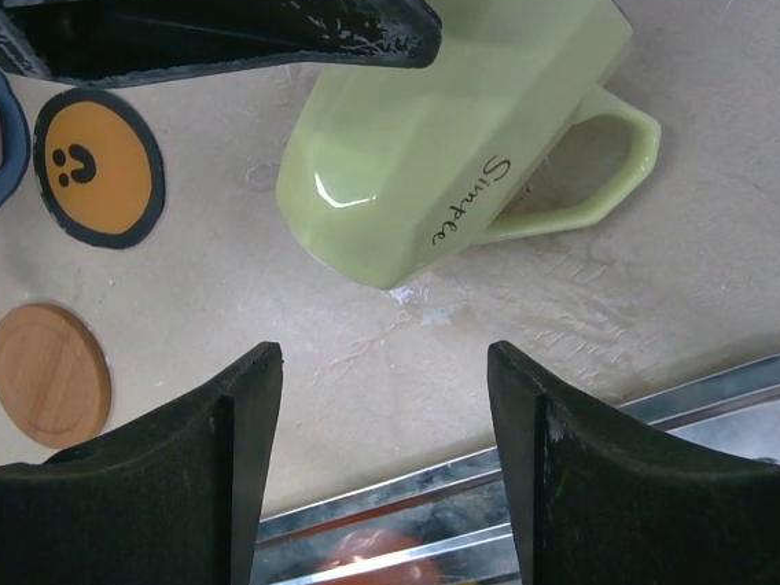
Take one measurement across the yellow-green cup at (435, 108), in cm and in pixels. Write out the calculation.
Real span ≈ 10.8 cm
Edges: (283, 157), (624, 49)
Apparent span = √((624 − 283)² + (157 − 49)²) = 358 px
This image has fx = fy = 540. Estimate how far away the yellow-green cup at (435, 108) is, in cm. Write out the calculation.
Depth = focal length × real span ÷ apparent span = 540 × 10.8 ÷ 358 = 16.3 cm
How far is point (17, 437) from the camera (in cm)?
34.7
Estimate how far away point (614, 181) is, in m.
0.207
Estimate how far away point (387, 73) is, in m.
0.150
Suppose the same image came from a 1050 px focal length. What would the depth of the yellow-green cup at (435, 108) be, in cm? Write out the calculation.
Depth = focal length × real span ÷ apparent span = 1050 × 10.8 ÷ 358 = 31.7 cm
